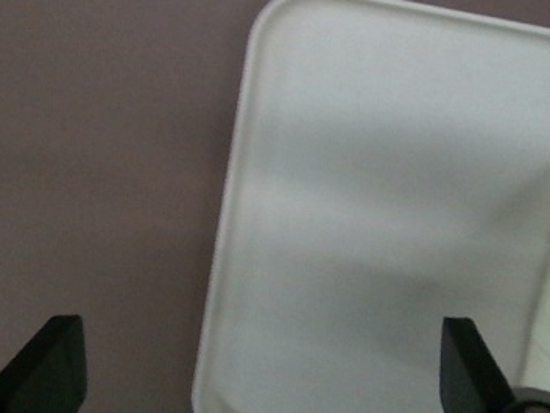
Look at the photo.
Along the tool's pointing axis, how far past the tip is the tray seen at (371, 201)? 156 mm
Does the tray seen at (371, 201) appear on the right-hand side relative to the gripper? yes
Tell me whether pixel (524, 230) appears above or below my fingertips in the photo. above
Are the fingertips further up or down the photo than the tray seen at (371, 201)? down
